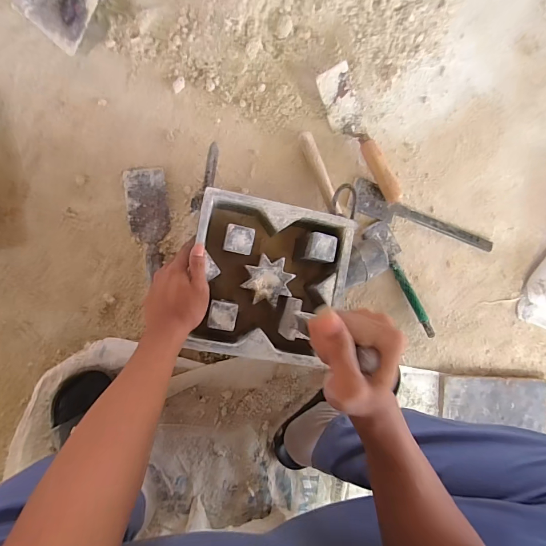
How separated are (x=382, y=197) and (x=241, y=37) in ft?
1.242

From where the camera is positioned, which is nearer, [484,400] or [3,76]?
[3,76]

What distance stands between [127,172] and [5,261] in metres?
0.244

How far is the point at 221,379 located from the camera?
23.18 inches

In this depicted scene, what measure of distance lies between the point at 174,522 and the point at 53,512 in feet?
1.431

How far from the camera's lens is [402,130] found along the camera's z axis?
0.668 metres

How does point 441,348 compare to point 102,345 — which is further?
point 441,348

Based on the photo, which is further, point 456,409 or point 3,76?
point 456,409

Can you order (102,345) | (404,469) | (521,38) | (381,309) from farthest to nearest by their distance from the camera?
(521,38) → (381,309) → (102,345) → (404,469)

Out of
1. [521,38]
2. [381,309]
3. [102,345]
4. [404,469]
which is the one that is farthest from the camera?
[521,38]

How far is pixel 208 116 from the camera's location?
60.1 centimetres

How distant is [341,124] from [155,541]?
0.690 m

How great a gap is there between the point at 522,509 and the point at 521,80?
81.2 cm

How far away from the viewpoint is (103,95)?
0.577 m

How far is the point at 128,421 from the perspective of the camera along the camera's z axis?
306mm

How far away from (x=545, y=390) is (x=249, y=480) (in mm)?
647

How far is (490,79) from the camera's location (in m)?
0.705

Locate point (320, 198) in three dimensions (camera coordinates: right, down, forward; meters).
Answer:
(0.089, -0.141, 0.629)

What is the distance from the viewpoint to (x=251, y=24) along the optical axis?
0.585m

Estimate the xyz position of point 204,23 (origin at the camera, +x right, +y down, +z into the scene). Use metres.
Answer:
(-0.119, -0.431, 0.573)

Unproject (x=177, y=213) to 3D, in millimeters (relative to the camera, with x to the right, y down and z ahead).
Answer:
(-169, -106, 588)

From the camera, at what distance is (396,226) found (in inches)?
25.69

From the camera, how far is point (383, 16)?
654 millimetres
